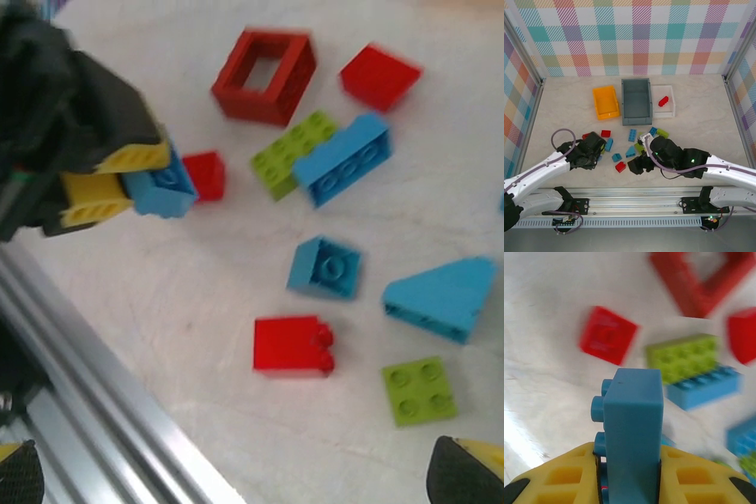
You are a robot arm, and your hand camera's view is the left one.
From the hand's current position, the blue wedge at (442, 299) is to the right.
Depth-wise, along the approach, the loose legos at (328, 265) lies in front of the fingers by 20.2cm.
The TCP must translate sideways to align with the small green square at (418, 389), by 9.9cm right.
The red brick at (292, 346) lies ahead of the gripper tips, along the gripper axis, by 15.8cm.
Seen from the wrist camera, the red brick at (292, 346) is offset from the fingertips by 3.5cm right.
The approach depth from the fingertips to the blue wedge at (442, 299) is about 15.1cm.
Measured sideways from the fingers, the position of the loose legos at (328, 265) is 6.1cm right.
